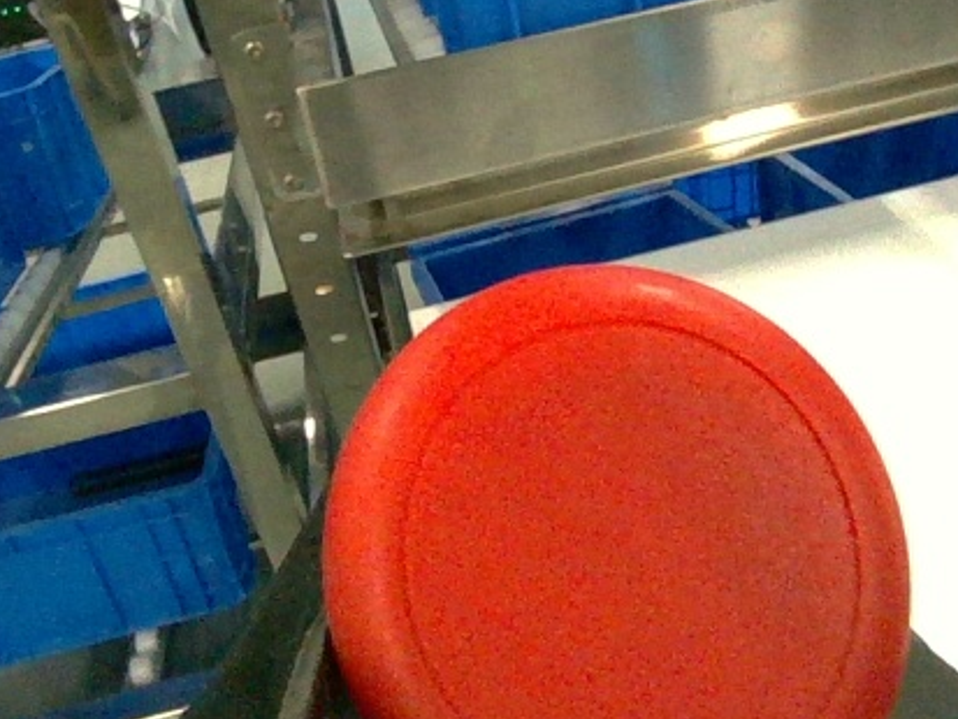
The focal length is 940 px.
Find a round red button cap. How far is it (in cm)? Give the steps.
Pixel: (615, 543)
Edge pixels: (328, 520), (898, 520)
Apparent span = 898 - 328 = 570 px
Physical span ≈ 3.9 cm
Depth = focal length × physical span / apparent span = 940 × 3.9 / 570 = 6.4 cm
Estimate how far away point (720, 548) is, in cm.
6.3
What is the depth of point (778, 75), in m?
0.510
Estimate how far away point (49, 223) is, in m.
0.972
